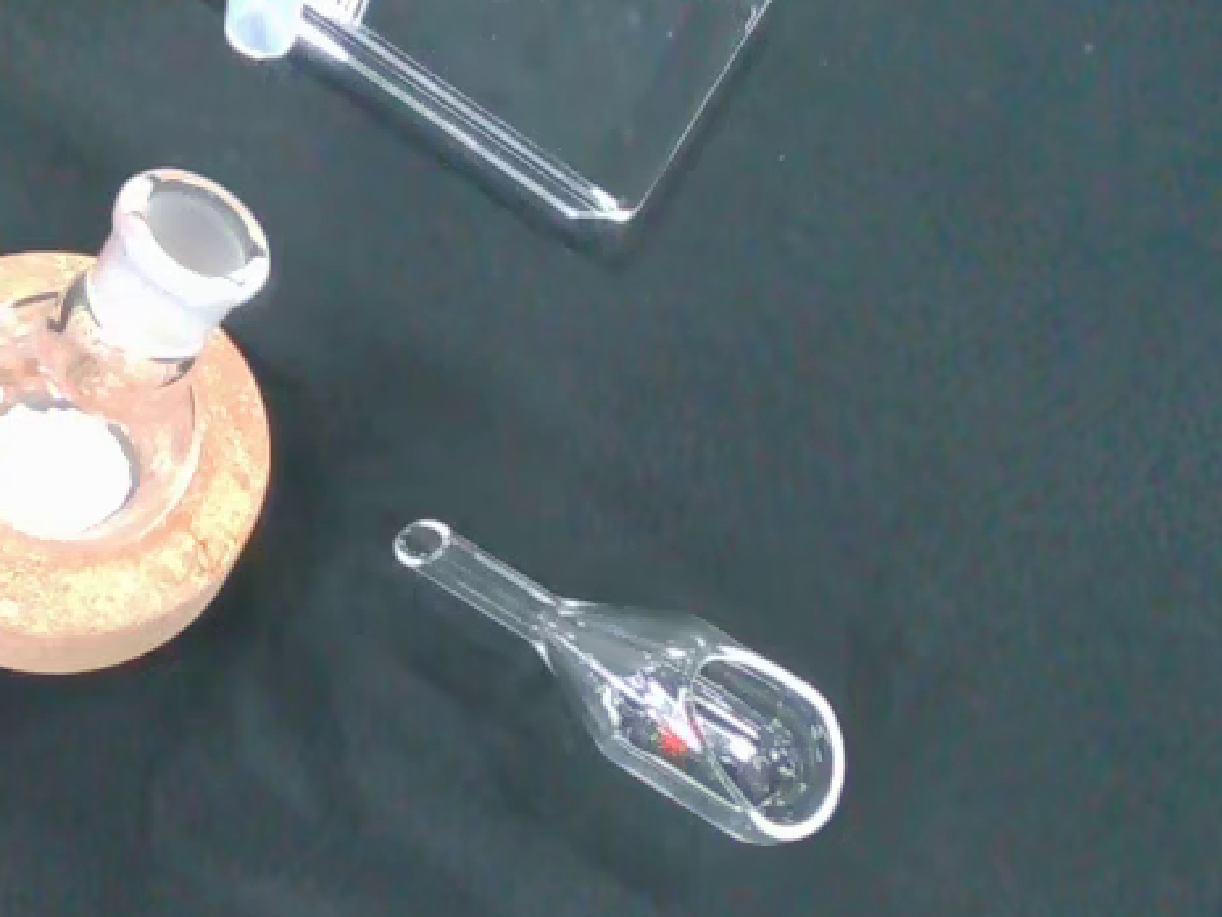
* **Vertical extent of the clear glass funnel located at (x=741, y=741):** 0.015 m.
